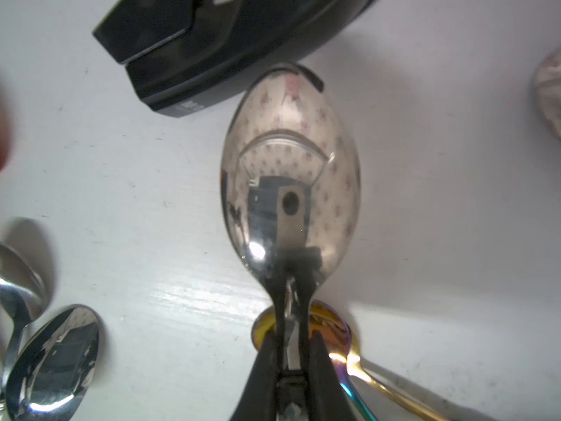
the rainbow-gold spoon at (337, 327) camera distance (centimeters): 11
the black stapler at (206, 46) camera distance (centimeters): 9
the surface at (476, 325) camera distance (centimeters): 11
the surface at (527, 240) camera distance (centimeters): 10
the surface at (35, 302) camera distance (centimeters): 13
